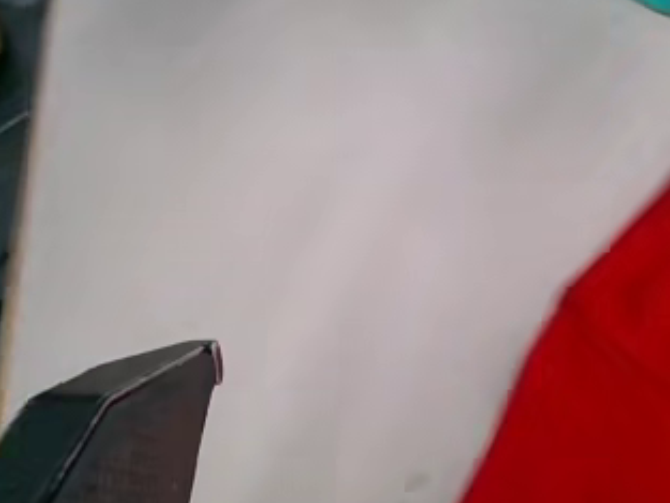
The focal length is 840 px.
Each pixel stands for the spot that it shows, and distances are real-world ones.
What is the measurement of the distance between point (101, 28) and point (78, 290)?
138 mm

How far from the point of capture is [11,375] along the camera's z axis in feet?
0.838

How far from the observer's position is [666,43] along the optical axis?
30.0 cm

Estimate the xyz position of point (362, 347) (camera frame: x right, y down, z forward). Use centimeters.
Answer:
(0.8, 2.7, 23.8)

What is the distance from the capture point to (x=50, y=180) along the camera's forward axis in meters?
0.306

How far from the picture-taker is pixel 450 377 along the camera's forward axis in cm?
22.7

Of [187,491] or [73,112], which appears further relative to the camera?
[73,112]

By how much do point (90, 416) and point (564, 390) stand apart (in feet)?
0.540

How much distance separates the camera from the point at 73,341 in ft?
0.852

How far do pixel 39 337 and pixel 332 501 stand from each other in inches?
4.21

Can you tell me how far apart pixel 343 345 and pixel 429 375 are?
0.027 m

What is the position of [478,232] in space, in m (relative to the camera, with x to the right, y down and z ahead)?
(0.044, -0.006, 0.256)

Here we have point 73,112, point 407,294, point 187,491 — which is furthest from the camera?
point 73,112

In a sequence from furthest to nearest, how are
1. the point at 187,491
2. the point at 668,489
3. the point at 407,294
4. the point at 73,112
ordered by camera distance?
the point at 73,112, the point at 407,294, the point at 668,489, the point at 187,491

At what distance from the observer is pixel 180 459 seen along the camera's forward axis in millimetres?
93

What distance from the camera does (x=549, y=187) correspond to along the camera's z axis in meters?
0.264

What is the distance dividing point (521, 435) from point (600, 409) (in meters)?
0.022

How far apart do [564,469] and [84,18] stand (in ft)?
0.903

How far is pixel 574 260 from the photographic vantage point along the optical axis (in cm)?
24.3

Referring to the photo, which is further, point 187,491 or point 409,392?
point 409,392

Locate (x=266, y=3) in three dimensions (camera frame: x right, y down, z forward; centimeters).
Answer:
(-2.7, -10.3, 35.9)

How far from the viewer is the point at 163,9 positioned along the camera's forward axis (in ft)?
1.205

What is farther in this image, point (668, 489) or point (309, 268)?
point (309, 268)
